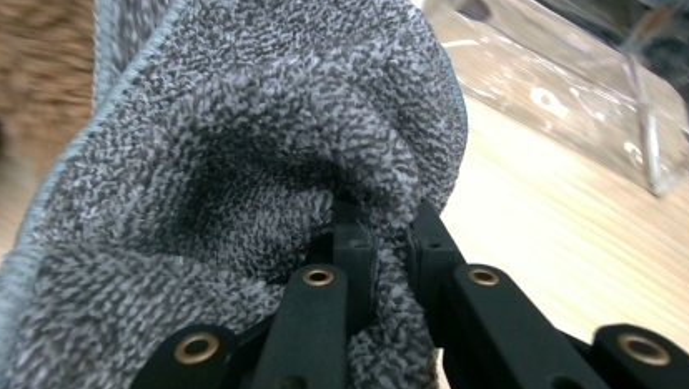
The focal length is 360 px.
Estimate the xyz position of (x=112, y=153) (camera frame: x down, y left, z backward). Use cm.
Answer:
(-1.0, 5.8, -9.0)

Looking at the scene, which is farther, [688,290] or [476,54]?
[476,54]

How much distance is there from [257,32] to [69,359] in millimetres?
98

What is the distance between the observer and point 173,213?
0.094 m

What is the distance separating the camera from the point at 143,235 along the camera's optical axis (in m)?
0.092

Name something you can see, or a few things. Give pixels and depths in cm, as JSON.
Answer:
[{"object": "grey towel", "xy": [245, 163], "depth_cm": 9.8}]

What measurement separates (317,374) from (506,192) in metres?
0.231

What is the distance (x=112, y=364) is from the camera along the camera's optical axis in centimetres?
7.6

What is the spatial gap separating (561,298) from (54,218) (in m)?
0.248

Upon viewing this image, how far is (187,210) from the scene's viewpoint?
0.321 ft

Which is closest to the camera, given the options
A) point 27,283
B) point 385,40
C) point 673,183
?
point 27,283

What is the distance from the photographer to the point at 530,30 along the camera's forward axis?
0.360m

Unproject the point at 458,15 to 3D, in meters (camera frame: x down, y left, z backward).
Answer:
(-0.168, -0.107, -0.337)

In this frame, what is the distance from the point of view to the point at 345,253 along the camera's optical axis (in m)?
0.078

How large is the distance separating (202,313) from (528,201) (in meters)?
0.230

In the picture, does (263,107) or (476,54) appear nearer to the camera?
(263,107)

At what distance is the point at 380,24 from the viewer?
4.30 inches

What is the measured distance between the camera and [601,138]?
307 mm
